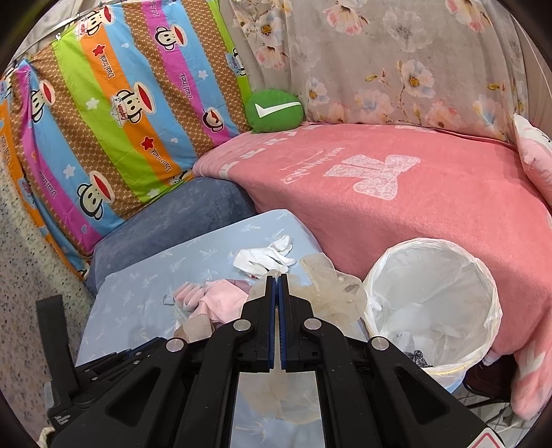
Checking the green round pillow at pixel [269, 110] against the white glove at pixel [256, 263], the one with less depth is the white glove.
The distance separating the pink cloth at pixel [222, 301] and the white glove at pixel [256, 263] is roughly 4.4in.
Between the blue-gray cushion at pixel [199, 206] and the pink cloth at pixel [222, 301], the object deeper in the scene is the blue-gray cushion.
